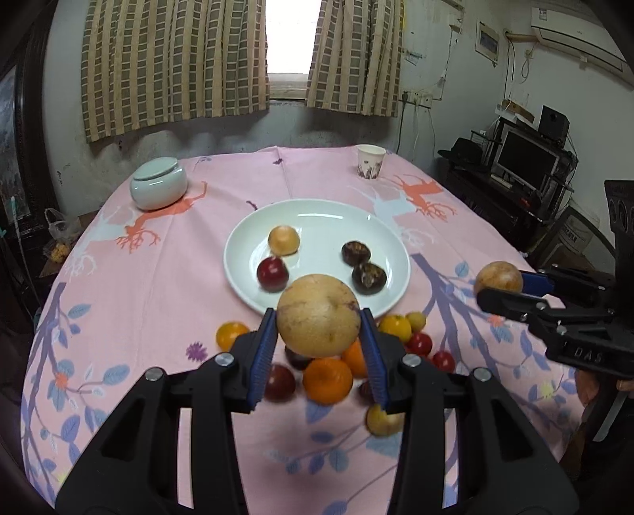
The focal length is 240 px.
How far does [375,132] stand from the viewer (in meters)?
1.187

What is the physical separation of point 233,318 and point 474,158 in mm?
1461

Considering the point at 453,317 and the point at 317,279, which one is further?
the point at 453,317

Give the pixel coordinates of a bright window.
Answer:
[287, 38]

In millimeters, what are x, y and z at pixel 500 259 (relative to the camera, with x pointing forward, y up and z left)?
(383, -15, -364)

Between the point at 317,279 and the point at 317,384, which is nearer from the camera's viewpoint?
the point at 317,279

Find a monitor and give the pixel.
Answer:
(527,160)

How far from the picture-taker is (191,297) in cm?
28.3

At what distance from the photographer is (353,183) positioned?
0.565 metres

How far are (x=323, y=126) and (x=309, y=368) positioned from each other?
3.830 feet

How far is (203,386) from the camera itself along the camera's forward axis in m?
0.060

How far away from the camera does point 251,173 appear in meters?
0.566

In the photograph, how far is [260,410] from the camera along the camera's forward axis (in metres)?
0.192

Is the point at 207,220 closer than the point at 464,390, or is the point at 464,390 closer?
the point at 464,390

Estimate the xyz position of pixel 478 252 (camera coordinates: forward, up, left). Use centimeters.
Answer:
(39.7, -0.3, -31.4)

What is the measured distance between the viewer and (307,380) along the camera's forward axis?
0.643 feet

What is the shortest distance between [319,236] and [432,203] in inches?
11.95

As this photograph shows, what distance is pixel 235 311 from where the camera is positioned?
277 mm

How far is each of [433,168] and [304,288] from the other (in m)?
1.620
